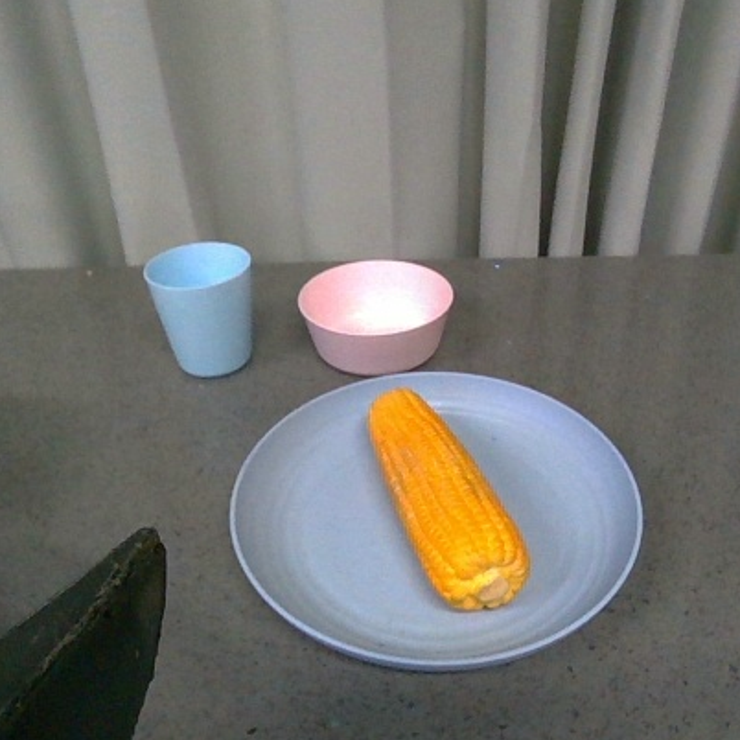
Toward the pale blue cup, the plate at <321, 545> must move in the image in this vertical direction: up.
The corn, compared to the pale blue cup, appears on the right side in the image.
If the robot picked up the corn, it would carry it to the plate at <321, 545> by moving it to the left in the frame.
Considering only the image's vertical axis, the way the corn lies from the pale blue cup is down.
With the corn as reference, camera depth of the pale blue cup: farther.
